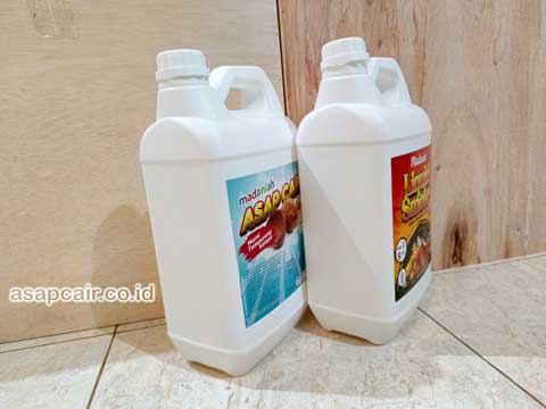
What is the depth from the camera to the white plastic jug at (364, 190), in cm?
43.5
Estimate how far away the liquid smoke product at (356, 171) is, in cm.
43.5
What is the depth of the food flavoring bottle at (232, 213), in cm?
40.6
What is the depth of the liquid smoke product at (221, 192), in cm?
40.6
